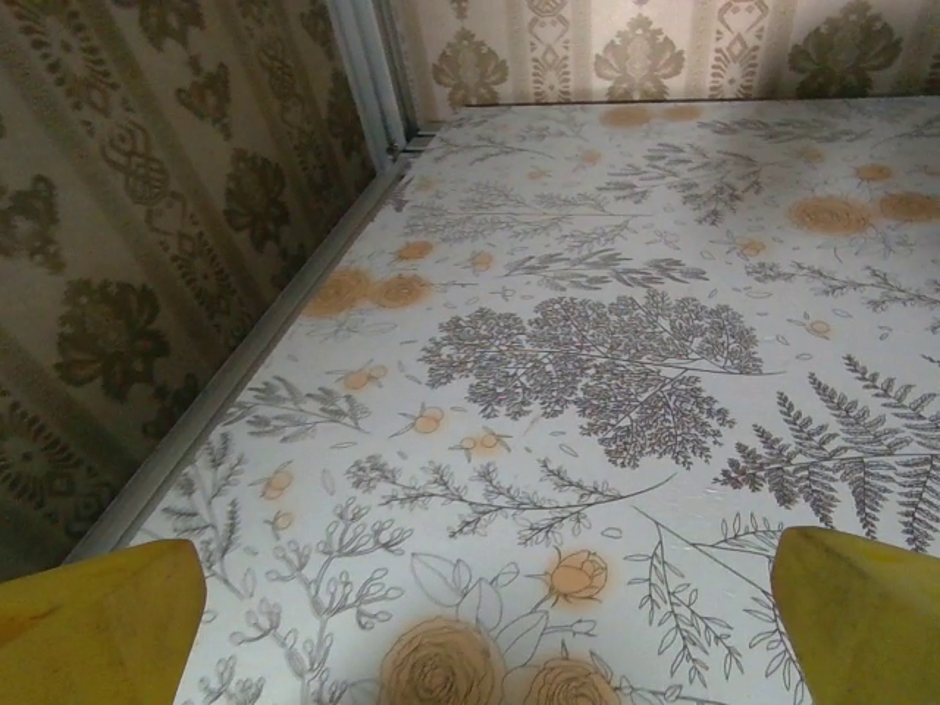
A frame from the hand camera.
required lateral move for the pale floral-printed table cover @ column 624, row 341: right
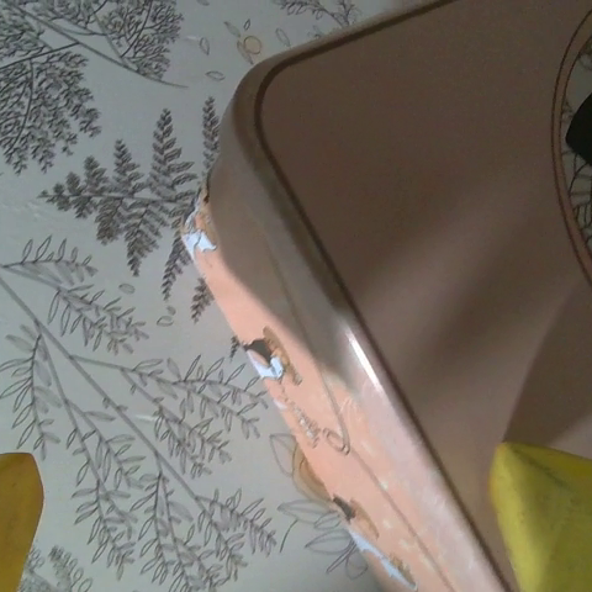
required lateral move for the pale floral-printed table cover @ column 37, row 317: left
